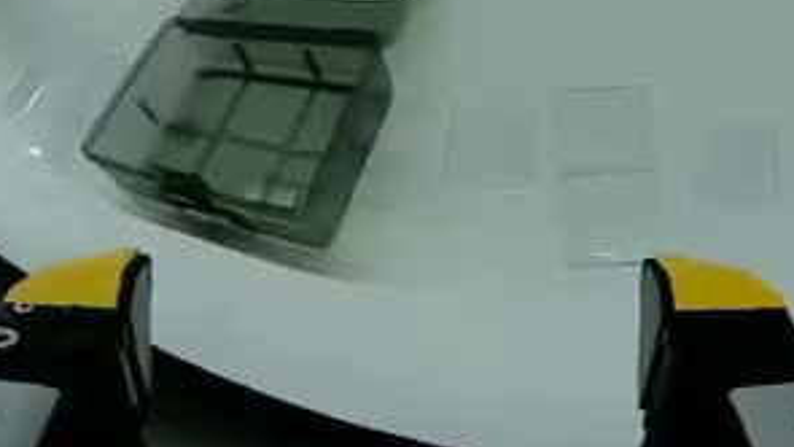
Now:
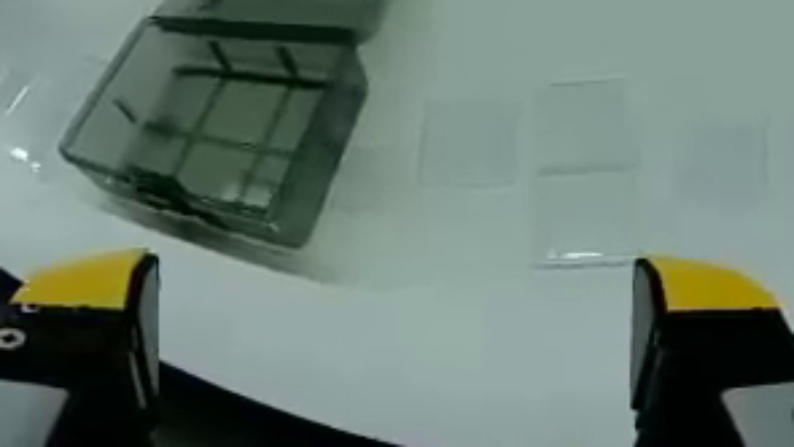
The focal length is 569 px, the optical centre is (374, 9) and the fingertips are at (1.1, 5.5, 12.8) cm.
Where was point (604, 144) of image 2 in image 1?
[625, 147]
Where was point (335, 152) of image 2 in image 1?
[361, 153]
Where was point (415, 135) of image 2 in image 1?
[440, 139]
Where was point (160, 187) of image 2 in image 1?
[185, 185]
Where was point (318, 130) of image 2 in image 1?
[345, 132]
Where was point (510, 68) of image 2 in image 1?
[531, 73]
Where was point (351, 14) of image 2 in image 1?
[375, 17]
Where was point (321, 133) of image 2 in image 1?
[348, 135]
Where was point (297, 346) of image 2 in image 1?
[320, 343]
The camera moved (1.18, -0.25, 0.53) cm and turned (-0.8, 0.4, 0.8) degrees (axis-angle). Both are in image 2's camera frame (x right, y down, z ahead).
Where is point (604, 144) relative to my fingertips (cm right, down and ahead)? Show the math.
Same point in image 1: (625, 147)
Lens distortion: too large to triangulate
Depth ≈ 27.0 cm
Right of the camera ≈ 11.9 cm
Down from the camera ≈ 7.0 cm
From the fingertips = (right, down, depth) - fingertips = (11.9, 7.0, 27.0) - (1.1, 5.5, 12.8) = (10.8, 1.5, 14.2) cm
Is that point where the fingertips would close? no
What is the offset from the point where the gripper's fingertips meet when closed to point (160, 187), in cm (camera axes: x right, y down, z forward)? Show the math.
Same point in image 1: (185, 185)
Lens distortion: too large to triangulate
Depth ≈ 26.9 cm
Right of the camera ≈ -11.1 cm
Down from the camera ≈ 9.2 cm
From the fingertips = (right, down, depth) - fingertips = (-11.1, 9.2, 26.9) - (1.1, 5.5, 12.8) = (-12.2, 3.7, 14.1) cm
Is that point where the fingertips would close? no
